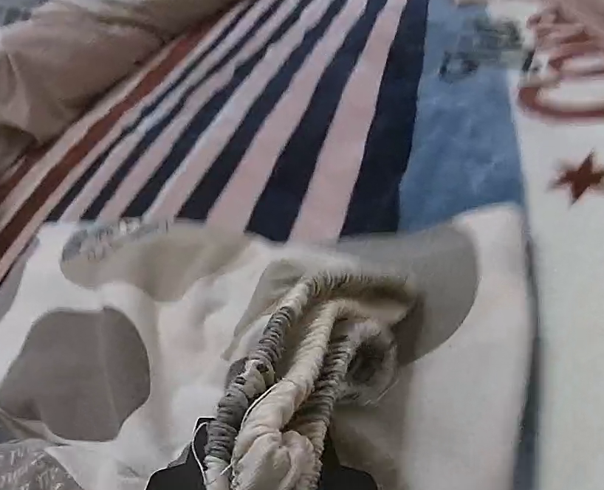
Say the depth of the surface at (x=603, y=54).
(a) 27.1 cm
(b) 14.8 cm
a
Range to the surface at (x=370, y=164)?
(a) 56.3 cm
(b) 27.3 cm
b
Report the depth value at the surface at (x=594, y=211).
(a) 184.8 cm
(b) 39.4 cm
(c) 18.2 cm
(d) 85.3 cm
c
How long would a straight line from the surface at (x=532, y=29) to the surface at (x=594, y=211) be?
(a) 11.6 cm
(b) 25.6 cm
b
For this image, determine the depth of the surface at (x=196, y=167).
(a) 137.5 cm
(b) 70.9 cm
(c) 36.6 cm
c
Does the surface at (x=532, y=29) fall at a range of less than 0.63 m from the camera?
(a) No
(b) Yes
b
